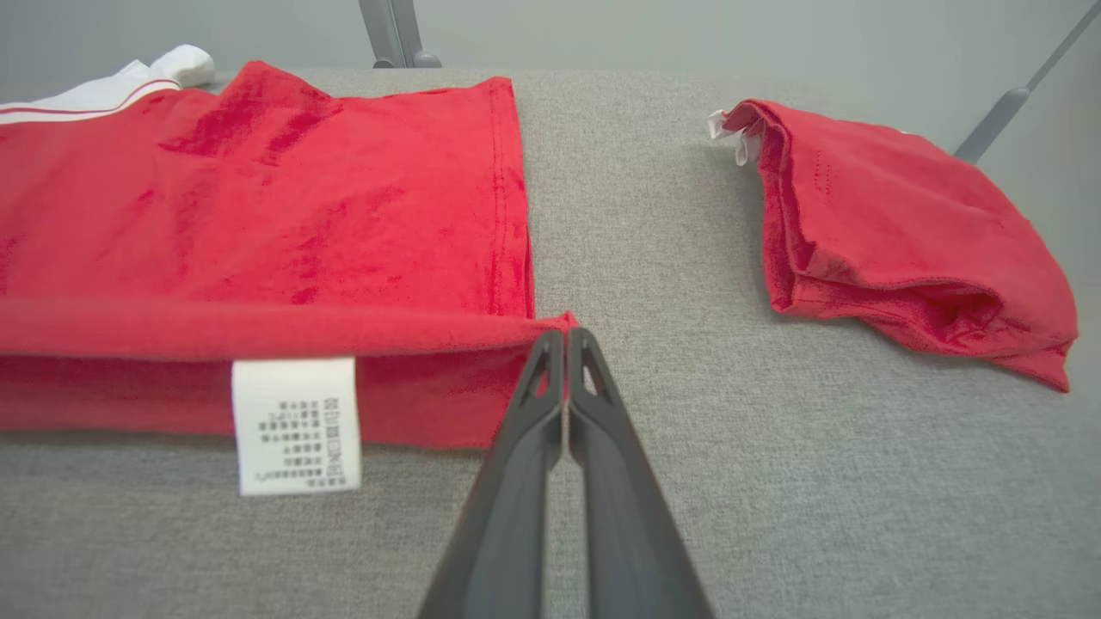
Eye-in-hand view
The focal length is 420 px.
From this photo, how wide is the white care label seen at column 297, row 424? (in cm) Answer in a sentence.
The real-world width of the white care label seen at column 297, row 424 is close to 2.6 cm.
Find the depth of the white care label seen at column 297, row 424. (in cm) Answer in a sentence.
Along the camera's viewing axis, the white care label seen at column 297, row 424 is 9.3 cm out.
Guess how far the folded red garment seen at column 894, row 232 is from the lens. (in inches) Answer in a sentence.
The folded red garment seen at column 894, row 232 is at a depth of 7.2 in.
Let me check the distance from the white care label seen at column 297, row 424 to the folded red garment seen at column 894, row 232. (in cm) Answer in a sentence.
The segment joining the white care label seen at column 297, row 424 and the folded red garment seen at column 894, row 232 has a length of 23.7 cm.
